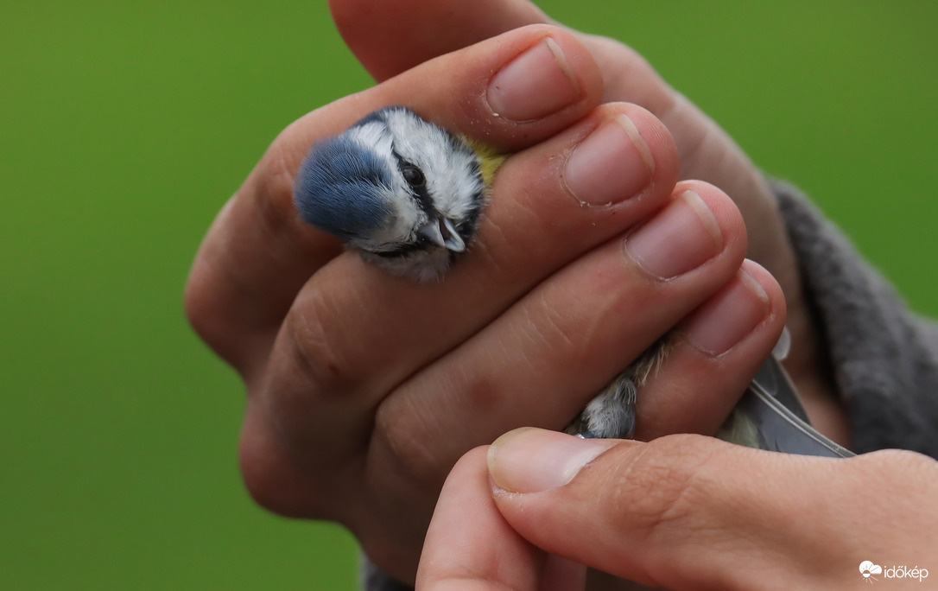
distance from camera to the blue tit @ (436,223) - 12.7 centimetres
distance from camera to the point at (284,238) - 14.5 centimetres
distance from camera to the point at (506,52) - 12.5 centimetres
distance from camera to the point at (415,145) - 13.1 centimetres
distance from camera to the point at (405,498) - 14.7 centimetres
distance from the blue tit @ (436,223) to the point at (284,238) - 2.9 centimetres
